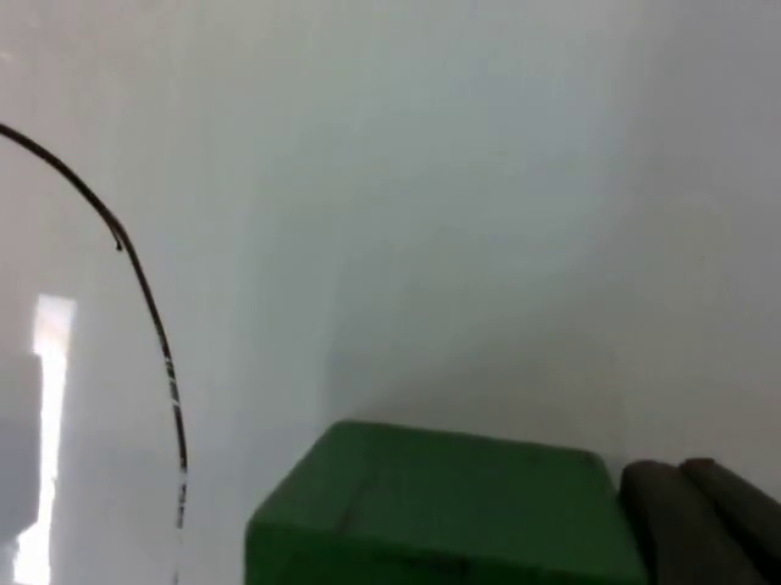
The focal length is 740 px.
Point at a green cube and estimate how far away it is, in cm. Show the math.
Pixel: (386, 505)
Opposite edges: (265, 503), (616, 503)
Apparent size = 616 - 265 = 351 px
True size ≈ 5.3 cm
Distance = focal length * true size / apparent size = 740 * 5.3 / 351 = 11.2 cm
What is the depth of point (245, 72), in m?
0.149
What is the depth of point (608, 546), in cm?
9.9
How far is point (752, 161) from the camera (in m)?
0.134
